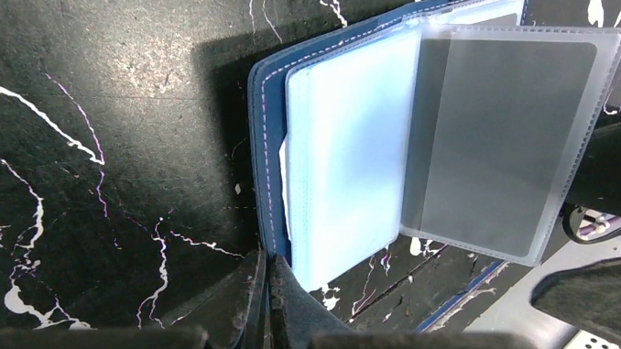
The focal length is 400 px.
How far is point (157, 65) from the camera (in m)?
0.105
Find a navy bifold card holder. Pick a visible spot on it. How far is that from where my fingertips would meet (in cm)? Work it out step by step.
Where the fingertips would meet: at (265, 257), depth ≈ 14.9 cm
Navy bifold card holder: at (426, 110), depth ≈ 15.4 cm
Forward = object depth - fingertip depth = 15.4 - 14.9 = 0.5 cm
Right of the fingertips ≈ 6.2 cm
Down from the fingertips ≈ -5.7 cm
Straight-line distance = √(forward² + right² + down²) = √(0.5² + 6.2² + (-5.7)²) = 8.4 cm
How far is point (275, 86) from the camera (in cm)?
10.8
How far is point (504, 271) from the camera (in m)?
0.330
